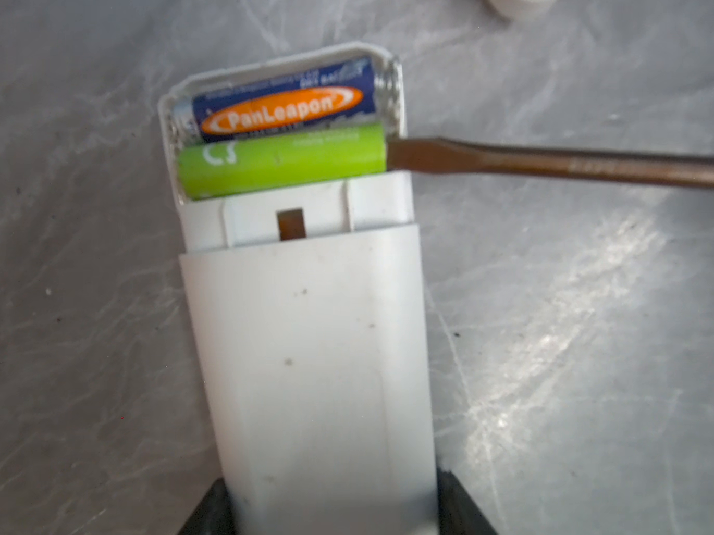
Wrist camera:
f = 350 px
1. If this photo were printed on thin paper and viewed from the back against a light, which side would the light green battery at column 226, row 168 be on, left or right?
Right
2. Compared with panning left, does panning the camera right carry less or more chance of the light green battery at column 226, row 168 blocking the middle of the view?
Less
